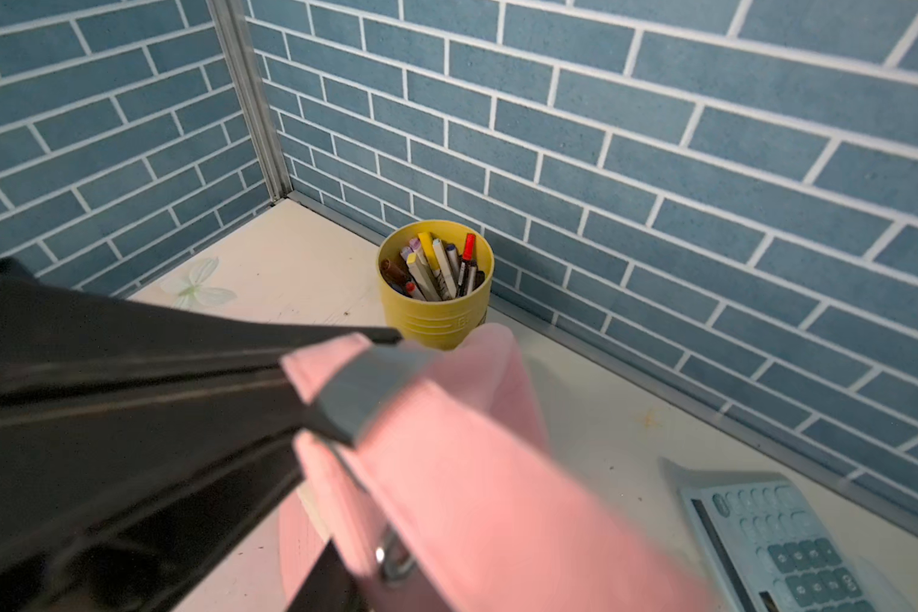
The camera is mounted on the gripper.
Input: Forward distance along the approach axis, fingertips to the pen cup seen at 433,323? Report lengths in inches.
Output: About 10.4 inches
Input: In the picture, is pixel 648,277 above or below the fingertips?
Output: Above
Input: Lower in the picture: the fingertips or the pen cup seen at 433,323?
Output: The fingertips
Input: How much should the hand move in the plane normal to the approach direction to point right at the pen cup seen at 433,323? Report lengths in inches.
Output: Left: 0.4 inches, down: 4.9 inches
